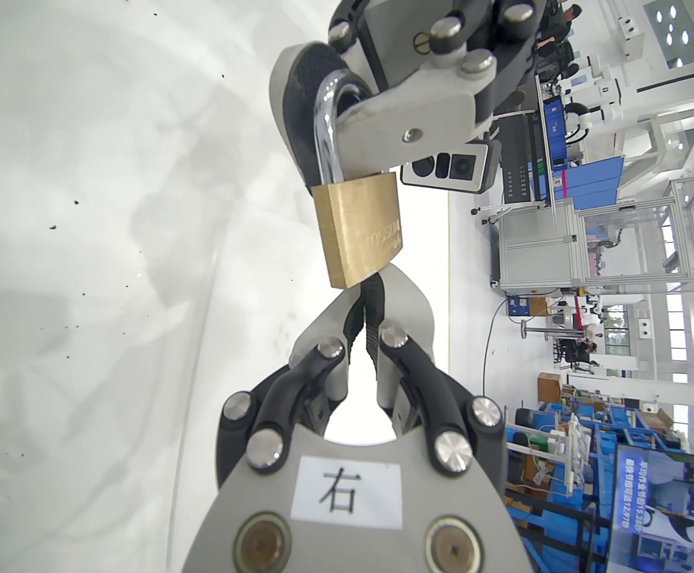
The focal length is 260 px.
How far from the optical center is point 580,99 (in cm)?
296.9

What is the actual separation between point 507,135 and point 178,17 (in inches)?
135.12

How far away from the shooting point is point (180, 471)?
0.571ft

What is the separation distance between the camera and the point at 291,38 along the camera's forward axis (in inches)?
10.95

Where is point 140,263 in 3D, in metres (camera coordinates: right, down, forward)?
(-0.151, -0.007, 0.173)

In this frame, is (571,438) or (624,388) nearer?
(571,438)

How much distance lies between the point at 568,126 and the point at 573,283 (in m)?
2.10

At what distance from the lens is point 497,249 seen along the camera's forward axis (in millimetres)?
3318

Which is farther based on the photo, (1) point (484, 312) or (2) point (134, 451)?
(1) point (484, 312)

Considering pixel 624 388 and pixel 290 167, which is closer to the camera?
pixel 290 167

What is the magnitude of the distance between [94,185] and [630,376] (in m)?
8.61

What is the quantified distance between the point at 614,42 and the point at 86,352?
8095 mm

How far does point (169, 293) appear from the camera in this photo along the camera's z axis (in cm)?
18.4

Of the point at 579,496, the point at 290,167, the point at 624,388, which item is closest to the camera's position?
the point at 290,167

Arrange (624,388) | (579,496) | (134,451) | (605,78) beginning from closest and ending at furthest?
(134,451), (579,496), (605,78), (624,388)

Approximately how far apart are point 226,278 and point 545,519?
10.526ft

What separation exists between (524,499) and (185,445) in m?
2.68

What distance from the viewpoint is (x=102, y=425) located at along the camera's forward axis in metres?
0.15

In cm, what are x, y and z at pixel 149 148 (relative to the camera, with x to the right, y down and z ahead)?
(-15.3, -9.4, 18.1)

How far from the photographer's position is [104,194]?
0.528 feet

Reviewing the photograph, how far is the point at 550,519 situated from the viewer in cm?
192.3

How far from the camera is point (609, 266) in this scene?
254.2 centimetres

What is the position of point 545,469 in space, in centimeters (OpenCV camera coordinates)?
(190.2, 193.9, 235.8)
